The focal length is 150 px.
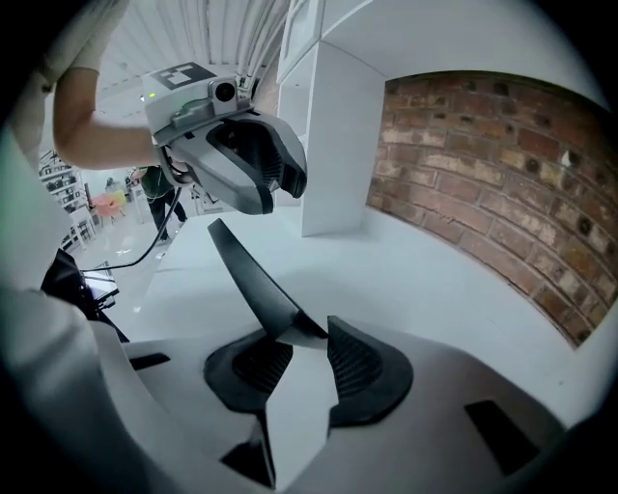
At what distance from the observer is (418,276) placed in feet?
0.953

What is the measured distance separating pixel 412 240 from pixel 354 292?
233 millimetres

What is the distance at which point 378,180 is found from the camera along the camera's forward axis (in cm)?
49.6

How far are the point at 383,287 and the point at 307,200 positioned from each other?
0.882ft

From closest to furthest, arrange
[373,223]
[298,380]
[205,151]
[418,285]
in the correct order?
[205,151], [298,380], [418,285], [373,223]

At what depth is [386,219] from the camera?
404 millimetres

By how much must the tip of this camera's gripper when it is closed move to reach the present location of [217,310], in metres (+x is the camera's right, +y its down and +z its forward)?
(-0.141, 0.051, 0.096)

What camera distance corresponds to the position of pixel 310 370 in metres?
0.145

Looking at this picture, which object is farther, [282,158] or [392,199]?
[392,199]

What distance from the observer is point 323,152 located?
1.041 feet

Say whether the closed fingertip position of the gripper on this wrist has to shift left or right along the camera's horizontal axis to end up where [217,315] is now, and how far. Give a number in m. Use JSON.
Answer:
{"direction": "left", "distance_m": 0.137}

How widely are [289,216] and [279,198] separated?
128mm

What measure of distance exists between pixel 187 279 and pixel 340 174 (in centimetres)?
44.1

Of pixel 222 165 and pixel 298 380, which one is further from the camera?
pixel 298 380

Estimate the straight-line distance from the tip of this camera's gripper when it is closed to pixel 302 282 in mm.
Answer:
165

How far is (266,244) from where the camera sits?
37.1 cm

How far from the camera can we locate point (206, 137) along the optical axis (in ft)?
0.285

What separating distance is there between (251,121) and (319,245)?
1.011 ft

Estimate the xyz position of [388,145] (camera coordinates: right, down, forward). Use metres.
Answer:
(0.278, -0.354, 0.416)

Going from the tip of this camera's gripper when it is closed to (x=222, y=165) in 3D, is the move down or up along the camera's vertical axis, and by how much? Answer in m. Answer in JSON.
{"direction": "up", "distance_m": 0.107}

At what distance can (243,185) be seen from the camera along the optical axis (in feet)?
0.266

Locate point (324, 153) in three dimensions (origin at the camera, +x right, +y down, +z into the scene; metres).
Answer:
(0.038, -0.224, 0.320)

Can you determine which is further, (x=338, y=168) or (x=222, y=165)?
(x=338, y=168)

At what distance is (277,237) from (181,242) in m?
0.296

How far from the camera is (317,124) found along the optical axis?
27.6 centimetres

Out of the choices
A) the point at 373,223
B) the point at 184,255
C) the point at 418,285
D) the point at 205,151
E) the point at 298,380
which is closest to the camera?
the point at 205,151

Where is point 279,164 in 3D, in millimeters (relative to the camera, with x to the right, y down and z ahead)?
(-24, -64, 105)
